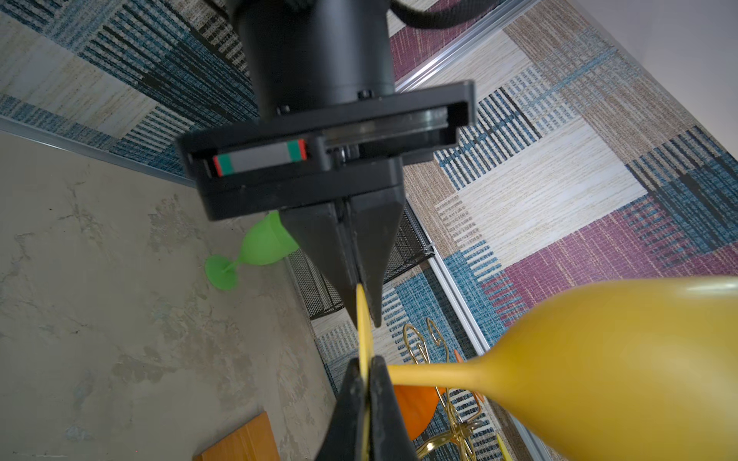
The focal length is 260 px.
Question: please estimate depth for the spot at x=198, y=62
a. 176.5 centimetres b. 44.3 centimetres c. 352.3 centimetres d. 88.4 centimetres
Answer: b.

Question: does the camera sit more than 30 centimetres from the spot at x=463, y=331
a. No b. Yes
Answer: b.

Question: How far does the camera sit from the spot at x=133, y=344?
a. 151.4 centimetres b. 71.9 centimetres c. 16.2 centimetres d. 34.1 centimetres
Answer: d.

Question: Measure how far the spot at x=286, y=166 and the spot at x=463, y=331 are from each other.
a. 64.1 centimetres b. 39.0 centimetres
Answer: a.

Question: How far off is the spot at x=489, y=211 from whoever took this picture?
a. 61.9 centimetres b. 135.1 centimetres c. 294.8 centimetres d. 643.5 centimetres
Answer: a.

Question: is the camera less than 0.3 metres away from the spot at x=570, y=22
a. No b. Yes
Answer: a.

